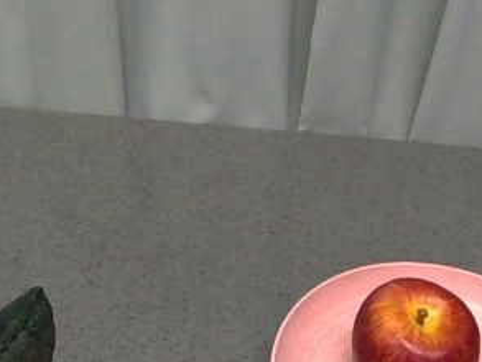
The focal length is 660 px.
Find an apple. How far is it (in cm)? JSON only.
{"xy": [417, 334], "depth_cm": 39.3}
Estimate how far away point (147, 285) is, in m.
0.525
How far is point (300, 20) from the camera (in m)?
0.705
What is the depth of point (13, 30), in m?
0.725
